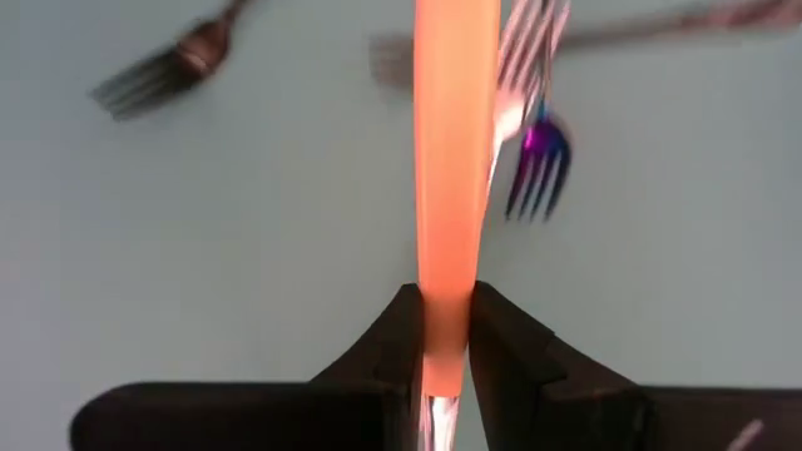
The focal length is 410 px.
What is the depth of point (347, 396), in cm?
3.5
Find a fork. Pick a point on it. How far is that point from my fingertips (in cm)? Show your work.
Where the fingertips would meet: at (442, 300), depth: about 11.0 cm
Fork: at (159, 79), depth: about 19.9 cm
Ahead = object depth - fingertip depth = 19.9 - 11.0 = 8.9 cm
Right of the fingertips: about -13.2 cm
Down from the fingertips: about -9.4 cm
Distance = sqrt(ahead^2 + right^2 + down^2) = sqrt(8.9^2 + (-13.2)^2 + (-9.4)^2) = 18.5 cm
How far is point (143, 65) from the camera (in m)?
0.20
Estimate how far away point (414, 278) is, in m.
0.19
